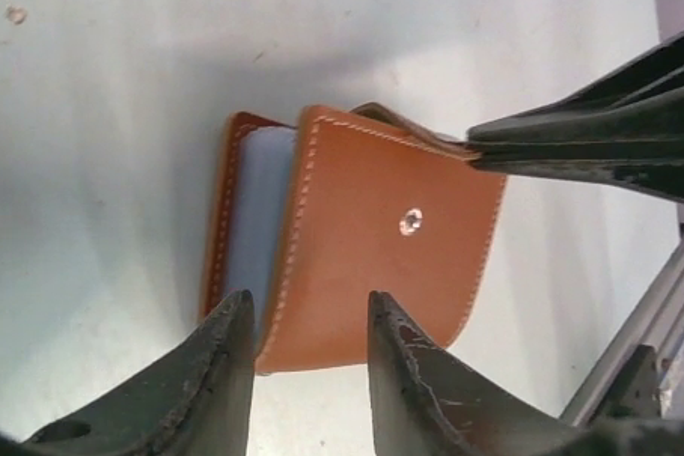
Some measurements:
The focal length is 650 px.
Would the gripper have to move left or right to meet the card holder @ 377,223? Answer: Right
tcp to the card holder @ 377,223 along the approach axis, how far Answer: 38 mm
